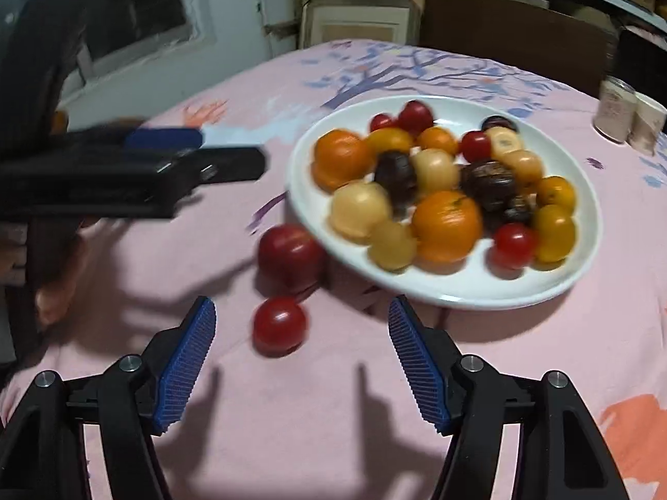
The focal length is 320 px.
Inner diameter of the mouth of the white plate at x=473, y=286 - 25.1 cm
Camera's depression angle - 49 deg
